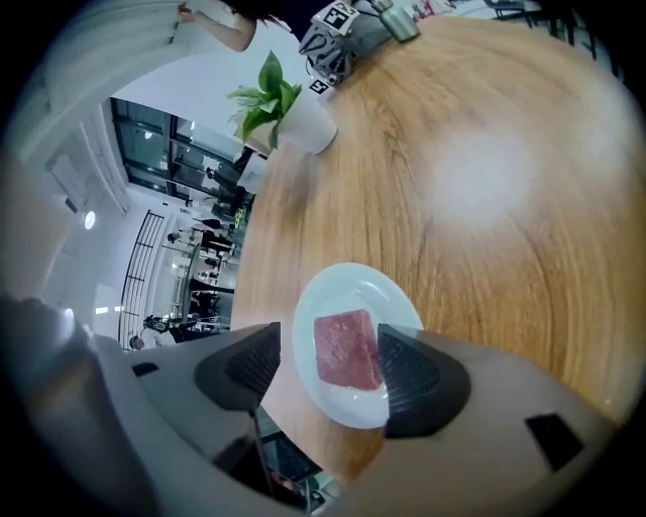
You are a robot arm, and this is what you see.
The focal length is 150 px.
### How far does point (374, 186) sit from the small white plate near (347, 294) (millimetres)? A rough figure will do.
123 millimeters

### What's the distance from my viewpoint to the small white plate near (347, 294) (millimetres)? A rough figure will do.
145 millimeters

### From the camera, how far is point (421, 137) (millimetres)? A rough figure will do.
126 millimeters

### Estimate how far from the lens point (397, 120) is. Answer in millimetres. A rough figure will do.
154 millimeters

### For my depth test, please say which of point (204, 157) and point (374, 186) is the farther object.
point (204, 157)

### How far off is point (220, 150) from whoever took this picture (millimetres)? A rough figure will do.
2827 millimeters

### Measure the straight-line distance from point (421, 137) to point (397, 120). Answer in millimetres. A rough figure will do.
59 millimeters

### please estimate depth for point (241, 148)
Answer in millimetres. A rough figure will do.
2813 millimeters

